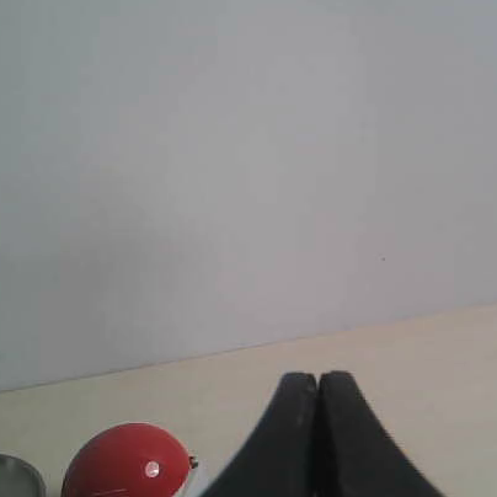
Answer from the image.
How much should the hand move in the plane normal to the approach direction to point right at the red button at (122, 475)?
5.1 inches left; 8.7 inches down
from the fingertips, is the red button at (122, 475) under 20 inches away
yes
